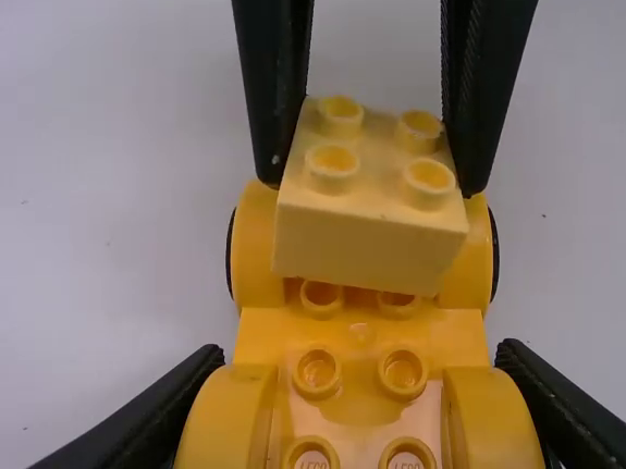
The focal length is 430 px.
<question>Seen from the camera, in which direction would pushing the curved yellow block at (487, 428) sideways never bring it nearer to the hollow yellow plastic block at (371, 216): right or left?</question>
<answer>right</answer>
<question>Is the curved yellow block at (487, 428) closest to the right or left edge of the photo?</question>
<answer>right</answer>
